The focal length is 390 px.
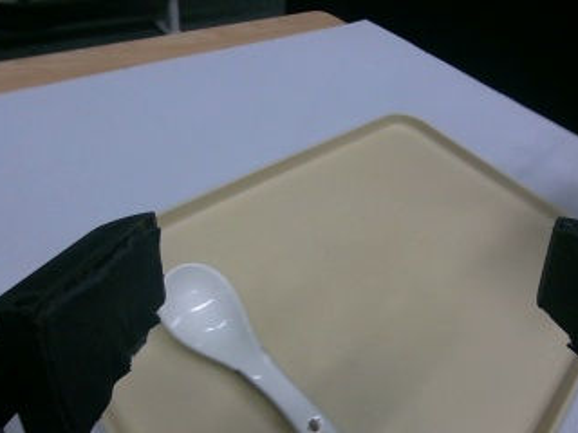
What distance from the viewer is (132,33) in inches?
70.93

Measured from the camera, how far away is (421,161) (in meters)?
0.39

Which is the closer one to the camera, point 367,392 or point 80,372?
point 80,372

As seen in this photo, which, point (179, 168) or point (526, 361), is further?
point (179, 168)

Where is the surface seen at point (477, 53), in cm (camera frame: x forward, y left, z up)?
(91.0, -45.4, 39.3)

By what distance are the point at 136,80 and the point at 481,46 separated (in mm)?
822

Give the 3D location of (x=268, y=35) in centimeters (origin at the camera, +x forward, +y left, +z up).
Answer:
(57.8, 3.0, 26.7)

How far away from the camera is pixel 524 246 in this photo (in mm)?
323

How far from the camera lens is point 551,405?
0.749 ft

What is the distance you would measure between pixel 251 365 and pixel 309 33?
1.624 ft

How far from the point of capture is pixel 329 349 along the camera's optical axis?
0.786ft

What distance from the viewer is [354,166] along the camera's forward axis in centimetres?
36.4

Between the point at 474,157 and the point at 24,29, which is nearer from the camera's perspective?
the point at 474,157

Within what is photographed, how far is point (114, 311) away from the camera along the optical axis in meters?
0.07

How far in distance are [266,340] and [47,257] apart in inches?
5.96

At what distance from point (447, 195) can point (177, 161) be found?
0.24 metres

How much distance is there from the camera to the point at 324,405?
0.22m

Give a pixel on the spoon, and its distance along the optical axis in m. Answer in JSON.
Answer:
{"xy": [230, 345], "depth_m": 0.230}
